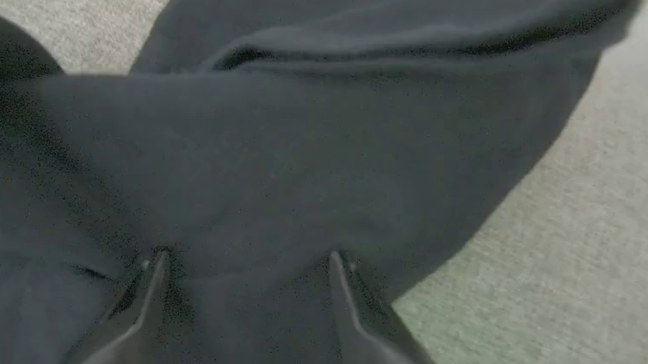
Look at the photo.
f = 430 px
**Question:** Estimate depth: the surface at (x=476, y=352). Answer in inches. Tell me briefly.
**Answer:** The distance between the lens and the surface at (x=476, y=352) is 4.3in.

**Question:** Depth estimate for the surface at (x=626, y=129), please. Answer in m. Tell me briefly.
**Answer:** From where the picture was taken, the surface at (x=626, y=129) is about 0.151m away.

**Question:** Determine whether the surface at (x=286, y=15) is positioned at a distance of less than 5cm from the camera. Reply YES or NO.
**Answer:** NO

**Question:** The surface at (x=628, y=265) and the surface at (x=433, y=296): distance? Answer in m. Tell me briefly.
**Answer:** As the crow flies, the surface at (x=628, y=265) to the surface at (x=433, y=296) is 0.064m.

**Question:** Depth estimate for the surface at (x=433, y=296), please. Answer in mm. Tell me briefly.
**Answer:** The camera sees the surface at (x=433, y=296) at a depth of 110mm.

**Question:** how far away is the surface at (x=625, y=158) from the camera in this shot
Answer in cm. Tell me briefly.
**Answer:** The range from the camera to the surface at (x=625, y=158) is 14.7cm.

